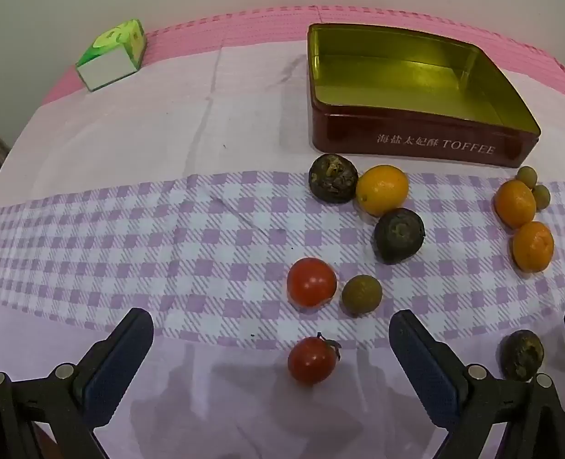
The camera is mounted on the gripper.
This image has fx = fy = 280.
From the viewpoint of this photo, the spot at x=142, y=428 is 0.146 m away.
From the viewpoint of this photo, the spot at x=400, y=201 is 0.187 m away.
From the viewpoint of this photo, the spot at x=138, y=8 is 0.377 m away.
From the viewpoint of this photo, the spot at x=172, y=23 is 0.420 m away.
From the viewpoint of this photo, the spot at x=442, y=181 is 0.215 m away.
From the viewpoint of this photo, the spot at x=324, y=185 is 0.203 m away.
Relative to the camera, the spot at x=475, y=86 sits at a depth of 0.279 m.
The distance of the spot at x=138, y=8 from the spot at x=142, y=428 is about 0.655 m.
